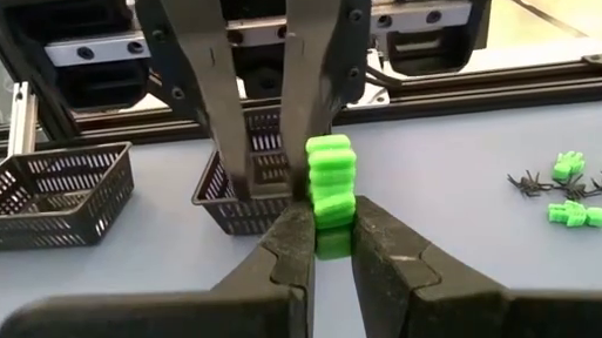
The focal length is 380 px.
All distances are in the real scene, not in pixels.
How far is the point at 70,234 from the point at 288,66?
30.4 cm

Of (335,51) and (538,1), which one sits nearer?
(335,51)

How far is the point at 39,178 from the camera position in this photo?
0.425 meters

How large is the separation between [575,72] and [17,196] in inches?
25.73

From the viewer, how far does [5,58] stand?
1.475 feet

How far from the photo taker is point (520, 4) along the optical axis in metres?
3.145

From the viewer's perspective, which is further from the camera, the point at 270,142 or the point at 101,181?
the point at 270,142

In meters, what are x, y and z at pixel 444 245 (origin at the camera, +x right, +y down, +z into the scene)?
(0.109, 0.058, 0.294)

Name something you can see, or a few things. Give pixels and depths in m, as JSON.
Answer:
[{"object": "small bright green trinket", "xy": [331, 184], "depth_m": 0.099}]

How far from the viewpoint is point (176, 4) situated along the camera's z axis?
129 mm

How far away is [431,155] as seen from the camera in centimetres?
38.9

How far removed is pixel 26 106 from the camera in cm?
46.5

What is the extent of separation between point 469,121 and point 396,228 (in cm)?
38.7

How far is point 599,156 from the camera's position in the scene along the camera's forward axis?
34.6cm

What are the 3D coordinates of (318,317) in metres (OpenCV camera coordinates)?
(0.012, 0.100, 0.262)

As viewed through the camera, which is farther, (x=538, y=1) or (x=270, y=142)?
(x=538, y=1)

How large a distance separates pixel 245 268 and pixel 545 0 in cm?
396.1

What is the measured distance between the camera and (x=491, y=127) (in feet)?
1.344
